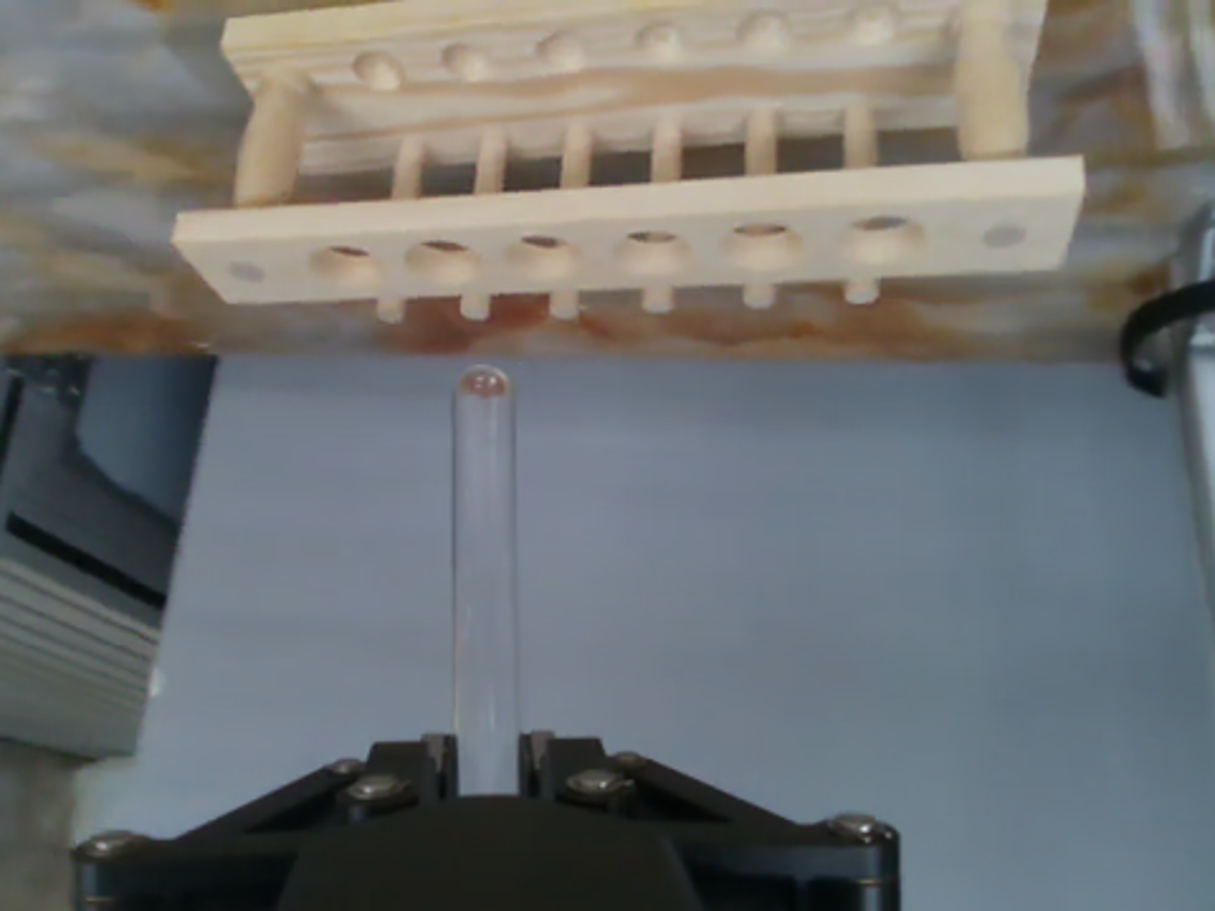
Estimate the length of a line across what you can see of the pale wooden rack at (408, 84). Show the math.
Real span ≈ 22.7 cm
Edges: (239, 160), (1079, 160)
Apparent span = 1079 - 239 = 840 px
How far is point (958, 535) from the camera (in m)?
0.645
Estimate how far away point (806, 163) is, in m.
0.388
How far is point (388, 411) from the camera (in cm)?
73.3
